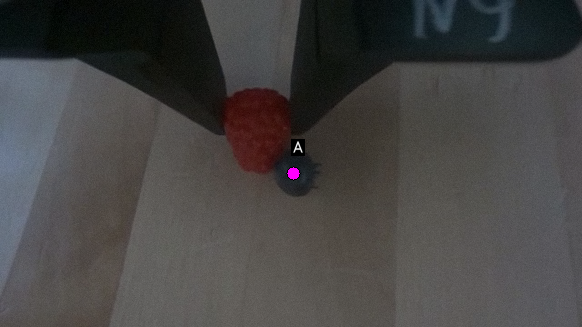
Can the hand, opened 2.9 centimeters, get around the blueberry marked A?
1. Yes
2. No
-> 1
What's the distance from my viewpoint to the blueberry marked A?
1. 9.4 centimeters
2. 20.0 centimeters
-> 1
